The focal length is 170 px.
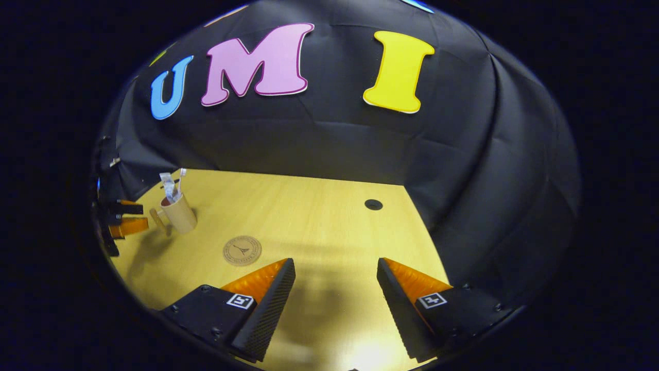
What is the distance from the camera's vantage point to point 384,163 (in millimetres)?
526

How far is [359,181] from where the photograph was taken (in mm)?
593

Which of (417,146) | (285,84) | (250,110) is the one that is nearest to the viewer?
(285,84)

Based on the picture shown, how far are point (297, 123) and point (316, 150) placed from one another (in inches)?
4.66

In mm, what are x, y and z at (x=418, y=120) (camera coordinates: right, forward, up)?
(260, 396, 233)

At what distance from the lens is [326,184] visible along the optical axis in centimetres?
56.8

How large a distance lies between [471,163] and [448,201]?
0.620 ft

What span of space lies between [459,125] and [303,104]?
49.1cm

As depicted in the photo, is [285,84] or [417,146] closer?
[285,84]

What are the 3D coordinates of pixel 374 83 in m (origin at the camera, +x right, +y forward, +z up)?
(0.115, 0.342, 0.320)

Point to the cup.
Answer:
[177, 212]

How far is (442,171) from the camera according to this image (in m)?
0.494

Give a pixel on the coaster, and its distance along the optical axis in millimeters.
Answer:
[242, 250], 305 millimeters

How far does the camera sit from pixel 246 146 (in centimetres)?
51.2

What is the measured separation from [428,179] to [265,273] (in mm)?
597

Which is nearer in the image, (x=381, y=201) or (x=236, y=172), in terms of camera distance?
(x=381, y=201)

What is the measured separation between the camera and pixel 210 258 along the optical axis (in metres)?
0.266

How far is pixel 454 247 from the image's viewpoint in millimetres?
459

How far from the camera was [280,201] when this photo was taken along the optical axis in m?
0.472
